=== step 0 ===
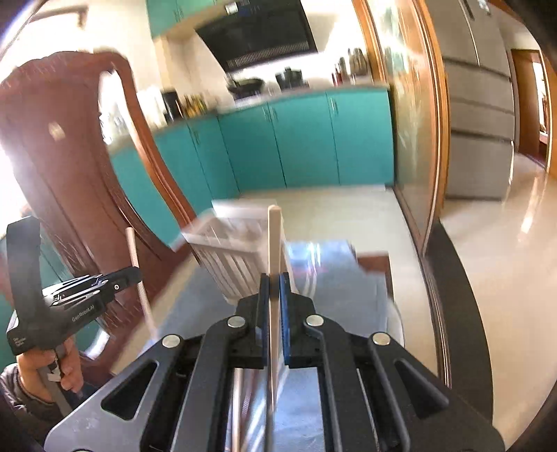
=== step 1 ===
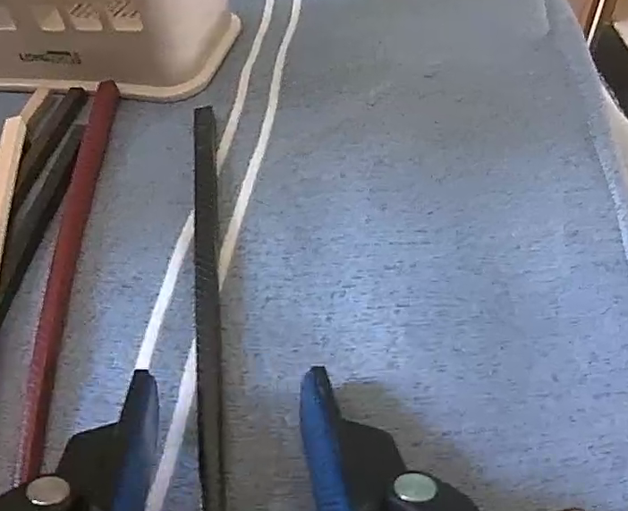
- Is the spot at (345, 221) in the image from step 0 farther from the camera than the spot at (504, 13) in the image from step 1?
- Yes
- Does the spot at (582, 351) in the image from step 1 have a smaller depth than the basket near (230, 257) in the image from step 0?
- Yes
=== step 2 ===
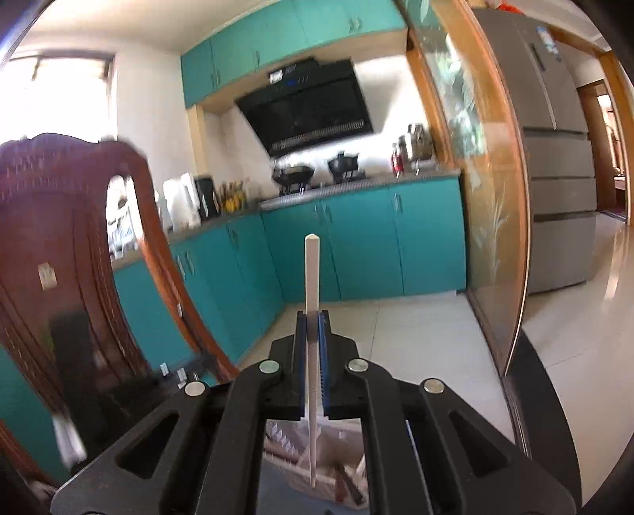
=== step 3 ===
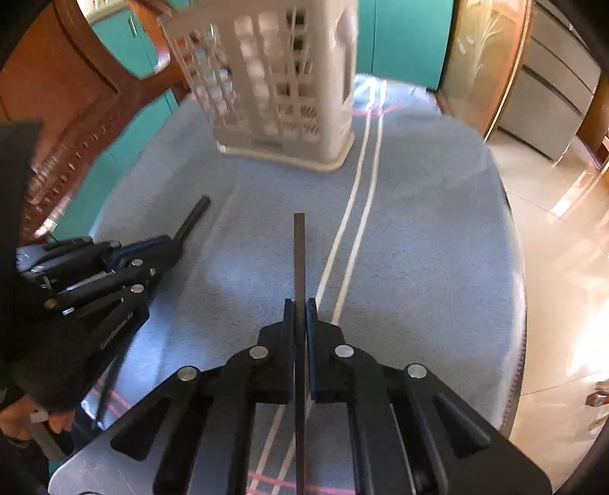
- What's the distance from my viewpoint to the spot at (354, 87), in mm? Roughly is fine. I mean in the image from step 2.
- Around 1365 millimetres
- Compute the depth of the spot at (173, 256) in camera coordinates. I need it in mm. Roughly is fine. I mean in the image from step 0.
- Around 398 millimetres
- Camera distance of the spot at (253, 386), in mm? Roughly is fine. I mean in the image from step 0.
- Around 240 millimetres
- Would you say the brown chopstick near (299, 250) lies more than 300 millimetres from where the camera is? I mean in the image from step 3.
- No
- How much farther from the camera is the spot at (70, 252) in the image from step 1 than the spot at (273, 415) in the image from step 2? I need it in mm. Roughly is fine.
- 86 millimetres
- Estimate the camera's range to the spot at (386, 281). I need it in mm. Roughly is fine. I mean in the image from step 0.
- Around 335 millimetres
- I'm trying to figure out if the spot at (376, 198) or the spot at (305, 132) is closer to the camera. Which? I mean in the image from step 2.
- The spot at (376, 198)
